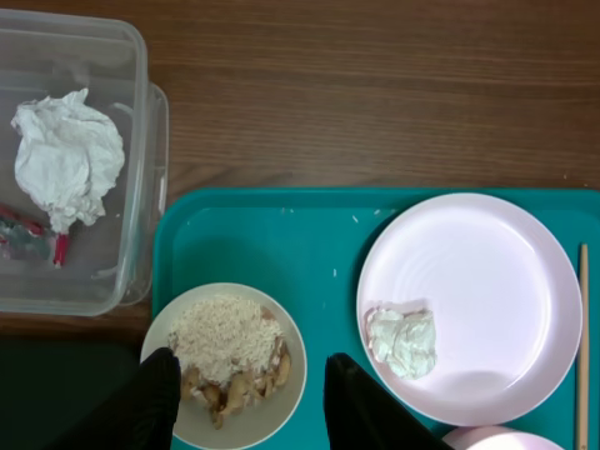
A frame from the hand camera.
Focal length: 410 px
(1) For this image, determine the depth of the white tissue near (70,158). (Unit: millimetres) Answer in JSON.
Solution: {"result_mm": 307}
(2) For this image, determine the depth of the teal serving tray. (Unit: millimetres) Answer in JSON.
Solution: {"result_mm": 346}
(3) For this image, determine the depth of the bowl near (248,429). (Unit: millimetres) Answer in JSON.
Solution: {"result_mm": 300}
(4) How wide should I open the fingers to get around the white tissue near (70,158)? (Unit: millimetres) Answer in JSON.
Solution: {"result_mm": 80}
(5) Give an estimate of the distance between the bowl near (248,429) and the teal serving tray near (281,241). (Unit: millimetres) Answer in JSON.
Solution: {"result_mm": 148}
